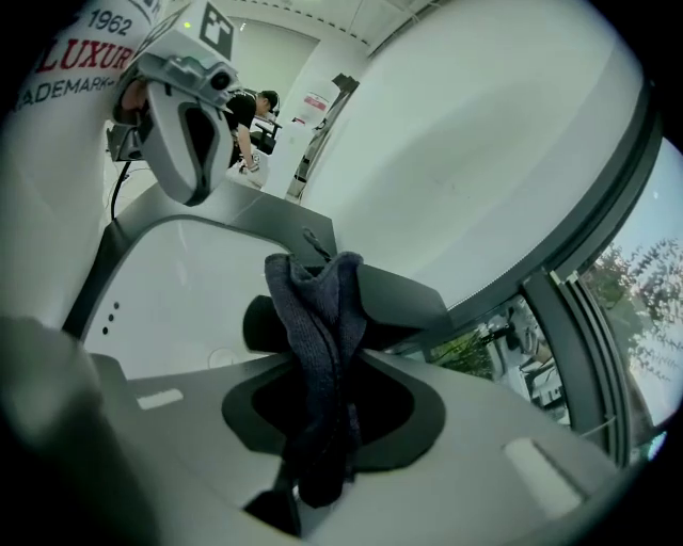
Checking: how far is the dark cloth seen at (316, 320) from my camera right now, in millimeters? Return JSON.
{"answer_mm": 91}
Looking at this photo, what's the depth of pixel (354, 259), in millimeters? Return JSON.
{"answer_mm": 115}
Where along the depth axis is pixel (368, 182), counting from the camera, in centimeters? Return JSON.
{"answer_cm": 43.9}
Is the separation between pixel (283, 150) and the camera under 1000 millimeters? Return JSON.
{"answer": false}
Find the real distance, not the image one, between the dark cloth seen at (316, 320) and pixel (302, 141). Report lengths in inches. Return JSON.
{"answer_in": 64.6}
